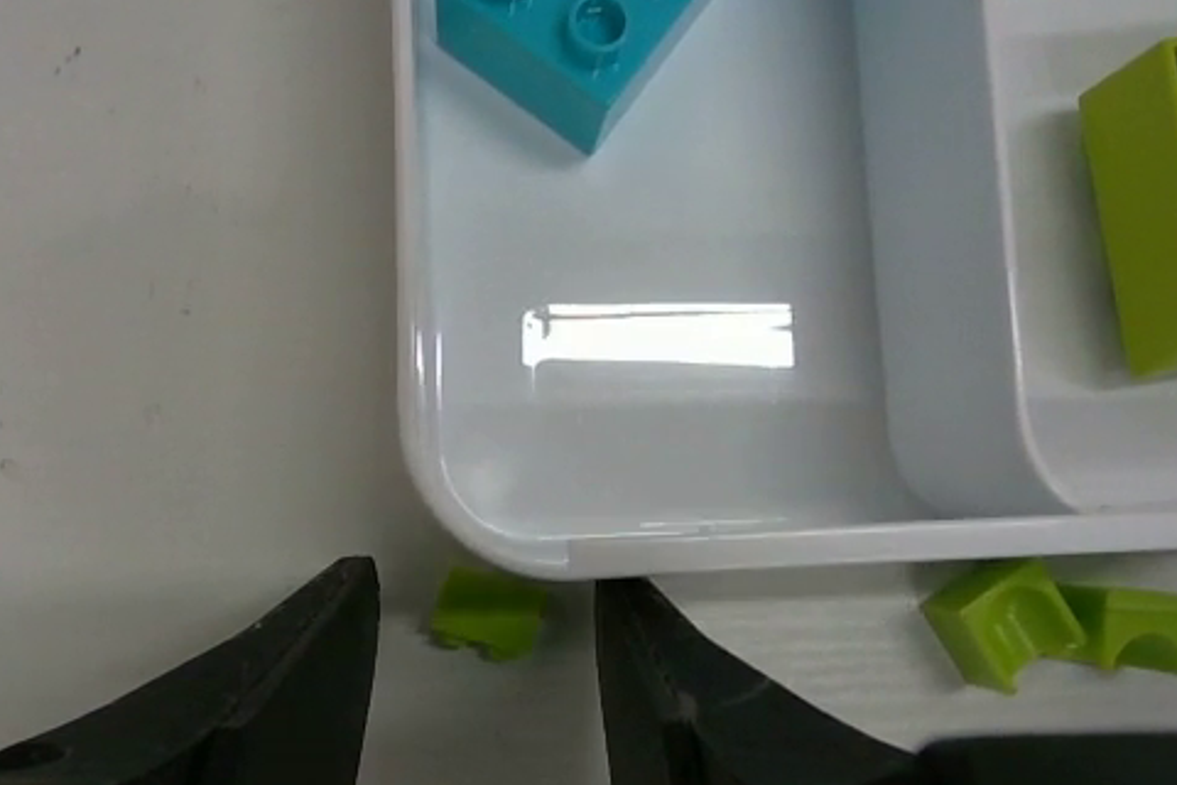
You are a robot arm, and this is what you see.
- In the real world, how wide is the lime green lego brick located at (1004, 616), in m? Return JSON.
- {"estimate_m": 0.019}
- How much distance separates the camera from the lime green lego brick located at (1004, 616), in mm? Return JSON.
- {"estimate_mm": 148}
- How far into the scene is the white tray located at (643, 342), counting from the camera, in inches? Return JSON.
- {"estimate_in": 6.1}
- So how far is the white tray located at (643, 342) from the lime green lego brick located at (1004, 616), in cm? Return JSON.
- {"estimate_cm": 7.1}
